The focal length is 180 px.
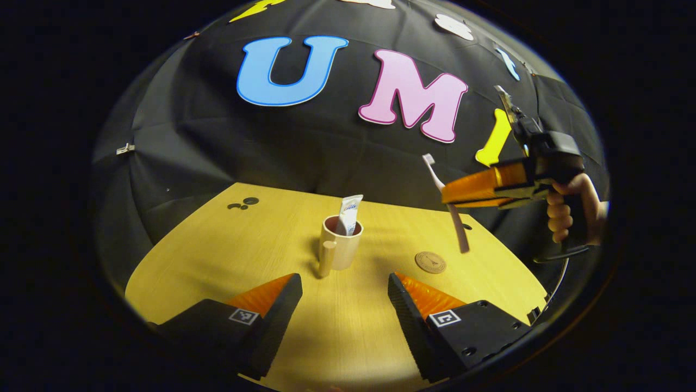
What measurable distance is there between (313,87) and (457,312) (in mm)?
552

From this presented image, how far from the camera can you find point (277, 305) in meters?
0.085

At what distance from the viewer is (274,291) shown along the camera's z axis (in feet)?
0.334

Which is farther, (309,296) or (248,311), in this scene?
(309,296)

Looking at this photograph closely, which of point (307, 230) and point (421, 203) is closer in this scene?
point (307, 230)

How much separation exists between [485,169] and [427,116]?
384 mm

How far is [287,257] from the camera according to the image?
329 millimetres

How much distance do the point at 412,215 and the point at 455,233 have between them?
0.590 ft

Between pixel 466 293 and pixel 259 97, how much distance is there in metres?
0.791

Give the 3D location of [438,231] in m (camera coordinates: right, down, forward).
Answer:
(0.312, 0.120, 0.532)

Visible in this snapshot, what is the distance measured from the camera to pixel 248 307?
0.076 metres

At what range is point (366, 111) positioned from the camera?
442 mm

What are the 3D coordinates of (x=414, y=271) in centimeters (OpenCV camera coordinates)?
(15.3, 18.3, 34.5)

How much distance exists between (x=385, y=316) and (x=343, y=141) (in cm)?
51.4

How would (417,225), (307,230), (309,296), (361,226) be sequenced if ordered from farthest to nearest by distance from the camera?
(417,225), (307,230), (361,226), (309,296)

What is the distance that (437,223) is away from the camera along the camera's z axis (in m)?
0.582

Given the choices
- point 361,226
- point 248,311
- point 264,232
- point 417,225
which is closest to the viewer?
point 248,311

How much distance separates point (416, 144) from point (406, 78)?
0.252 meters

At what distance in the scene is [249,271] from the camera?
0.266 metres

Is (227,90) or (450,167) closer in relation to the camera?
(227,90)

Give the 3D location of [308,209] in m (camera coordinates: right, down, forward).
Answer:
(-0.122, 0.034, 0.530)

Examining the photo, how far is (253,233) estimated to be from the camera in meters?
0.371

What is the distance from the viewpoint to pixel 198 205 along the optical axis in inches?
20.74
